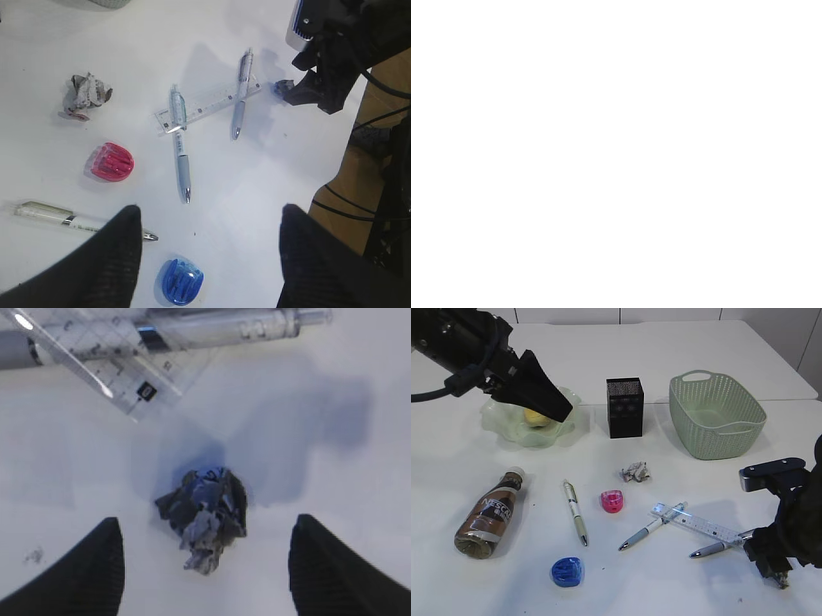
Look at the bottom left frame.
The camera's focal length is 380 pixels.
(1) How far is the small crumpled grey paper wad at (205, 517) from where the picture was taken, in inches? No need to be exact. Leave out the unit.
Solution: 5
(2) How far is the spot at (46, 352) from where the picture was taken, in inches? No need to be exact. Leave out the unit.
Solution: 5
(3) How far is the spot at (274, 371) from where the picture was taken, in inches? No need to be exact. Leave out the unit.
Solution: 5
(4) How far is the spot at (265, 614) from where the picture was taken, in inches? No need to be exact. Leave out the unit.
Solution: 6
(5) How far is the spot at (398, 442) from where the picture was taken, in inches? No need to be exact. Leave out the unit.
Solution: 6
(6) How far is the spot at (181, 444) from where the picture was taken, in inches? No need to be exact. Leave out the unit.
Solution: 5
